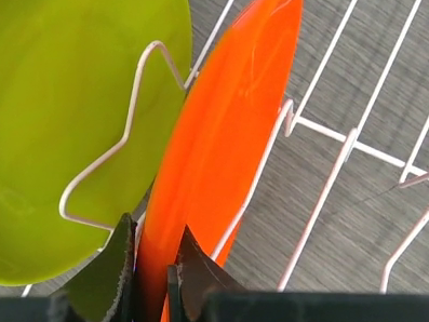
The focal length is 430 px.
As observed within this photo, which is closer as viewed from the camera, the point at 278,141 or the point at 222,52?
the point at 222,52

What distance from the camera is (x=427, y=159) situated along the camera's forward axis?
9.81 inches

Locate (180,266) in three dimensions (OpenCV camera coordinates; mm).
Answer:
(-8, 24, 97)

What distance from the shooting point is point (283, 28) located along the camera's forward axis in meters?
0.165

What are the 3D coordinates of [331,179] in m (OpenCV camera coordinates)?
(0.064, 0.010, 0.245)

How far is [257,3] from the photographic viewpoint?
123 mm

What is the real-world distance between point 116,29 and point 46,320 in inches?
6.18

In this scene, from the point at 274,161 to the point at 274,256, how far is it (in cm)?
5.4

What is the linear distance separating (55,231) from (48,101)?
0.062m

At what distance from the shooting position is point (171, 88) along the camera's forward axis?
221 mm

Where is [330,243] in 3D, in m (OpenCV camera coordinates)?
(0.063, 0.046, 0.243)

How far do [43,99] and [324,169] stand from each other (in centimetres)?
15.9

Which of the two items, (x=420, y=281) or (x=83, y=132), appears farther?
(x=420, y=281)

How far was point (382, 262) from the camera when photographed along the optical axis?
242 millimetres

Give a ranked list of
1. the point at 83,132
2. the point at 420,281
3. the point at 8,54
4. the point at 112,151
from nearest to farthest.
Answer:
the point at 8,54, the point at 83,132, the point at 112,151, the point at 420,281

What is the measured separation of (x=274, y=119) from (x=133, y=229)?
101 mm

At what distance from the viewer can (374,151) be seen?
24.9cm

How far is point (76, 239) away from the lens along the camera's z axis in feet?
0.641

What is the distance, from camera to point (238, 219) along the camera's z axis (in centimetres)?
22.8

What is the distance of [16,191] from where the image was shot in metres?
0.161

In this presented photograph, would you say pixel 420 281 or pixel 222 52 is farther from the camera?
pixel 420 281

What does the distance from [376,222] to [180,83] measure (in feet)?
0.432

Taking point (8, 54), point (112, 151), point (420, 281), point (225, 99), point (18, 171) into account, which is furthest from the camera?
point (420, 281)
